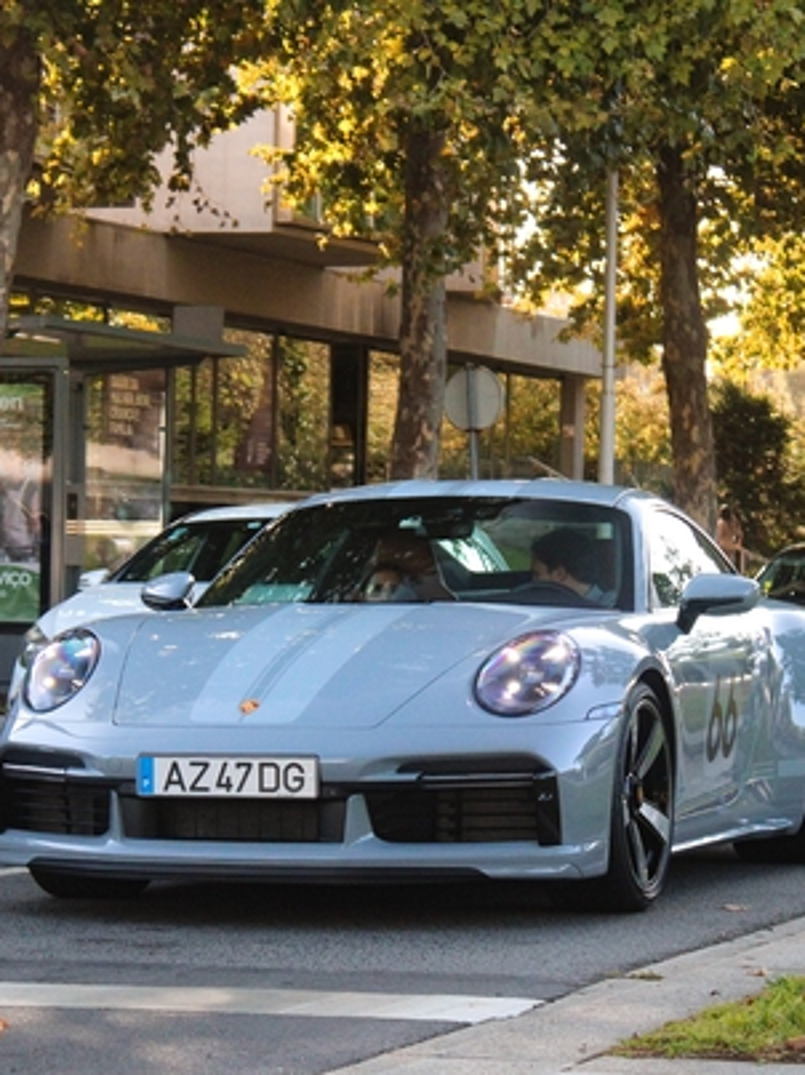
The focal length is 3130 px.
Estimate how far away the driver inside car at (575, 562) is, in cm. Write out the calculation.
Opposite edges: (532, 566), (615, 567)
Actual size ≈ 27.8 cm
Size in the image = √((615 - 532)² + (567 - 566)²) = 83 px
Depth = focal length · actual size / size in the image = 3130 · 27.8 / 83 = 1048.4 cm
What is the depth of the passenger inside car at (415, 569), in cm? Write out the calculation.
Opposite edges: (368, 594), (453, 594)
Actual size ≈ 27.8 cm
Size in the image = 453 - 368 = 85 px
Depth = focal length · actual size / size in the image = 3130 · 27.8 / 85 = 1023.7 cm
